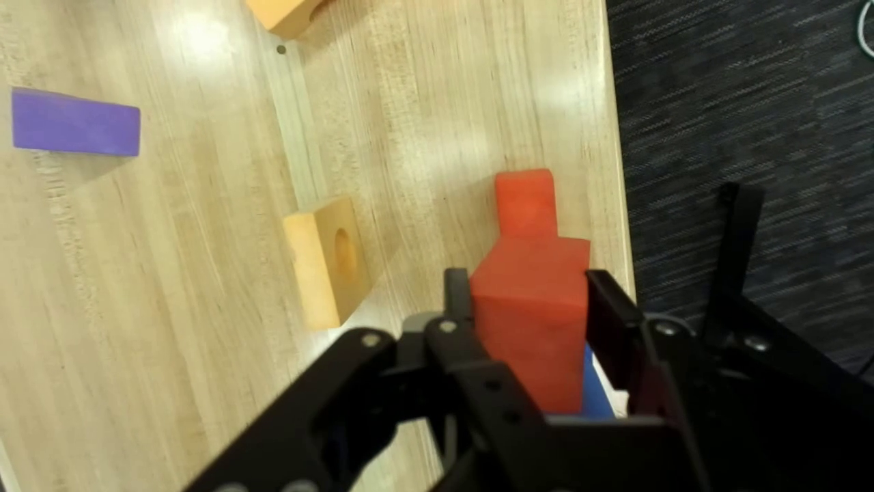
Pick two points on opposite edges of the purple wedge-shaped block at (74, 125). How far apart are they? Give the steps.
Physical size ≈ 3.9 cm
Edge pixels: (72, 153), (77, 97)
Size in pixels = √((77 - 72)² + (153 - 97)²) = 56 px
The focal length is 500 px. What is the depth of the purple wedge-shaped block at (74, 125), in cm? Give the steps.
Distance from the camera = focal length × physical size / size in pixels = 500 × 3.9 / 56 = 34.8 cm
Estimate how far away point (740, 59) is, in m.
1.20
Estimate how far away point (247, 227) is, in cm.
39.1
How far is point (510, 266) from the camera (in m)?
0.17
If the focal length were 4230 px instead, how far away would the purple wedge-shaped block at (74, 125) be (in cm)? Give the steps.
Distance from the camera = focal length × physical size / size in pixels = 4230 × 3.9 / 56 = 294.6 cm
